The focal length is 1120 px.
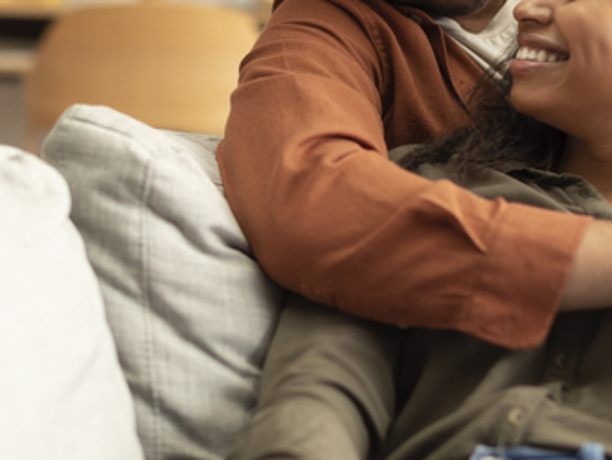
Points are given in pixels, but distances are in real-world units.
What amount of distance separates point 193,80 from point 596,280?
2109mm

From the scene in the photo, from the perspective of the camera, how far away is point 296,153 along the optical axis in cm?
97

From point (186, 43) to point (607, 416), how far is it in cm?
214

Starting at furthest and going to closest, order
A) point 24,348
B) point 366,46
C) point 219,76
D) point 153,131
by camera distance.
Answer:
1. point 219,76
2. point 366,46
3. point 153,131
4. point 24,348

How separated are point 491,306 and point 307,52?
40 centimetres

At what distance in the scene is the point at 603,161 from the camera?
1.08 meters

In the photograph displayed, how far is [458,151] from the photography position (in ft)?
3.63

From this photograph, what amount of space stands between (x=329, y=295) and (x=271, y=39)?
39 centimetres

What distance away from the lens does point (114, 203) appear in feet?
3.13

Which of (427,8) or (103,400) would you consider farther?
(427,8)

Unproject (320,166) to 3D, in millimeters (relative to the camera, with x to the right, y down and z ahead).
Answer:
(12, -54, 944)

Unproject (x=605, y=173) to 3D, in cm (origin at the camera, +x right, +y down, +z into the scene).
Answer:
(29, -5, 108)

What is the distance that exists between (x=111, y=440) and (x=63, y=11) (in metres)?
2.77

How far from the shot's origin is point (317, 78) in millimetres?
1090

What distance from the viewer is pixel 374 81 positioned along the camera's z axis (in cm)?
126

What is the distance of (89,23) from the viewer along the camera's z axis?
2877 mm

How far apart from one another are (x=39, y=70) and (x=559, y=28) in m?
2.19

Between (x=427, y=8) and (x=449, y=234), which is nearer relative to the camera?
(x=449, y=234)

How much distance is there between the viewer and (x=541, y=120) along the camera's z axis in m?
1.09

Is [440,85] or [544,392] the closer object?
[544,392]

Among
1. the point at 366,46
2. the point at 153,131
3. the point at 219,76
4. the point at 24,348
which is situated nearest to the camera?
the point at 24,348

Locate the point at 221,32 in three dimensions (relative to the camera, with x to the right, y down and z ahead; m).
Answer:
(-0.22, -0.50, 2.84)

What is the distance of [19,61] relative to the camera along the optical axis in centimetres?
352
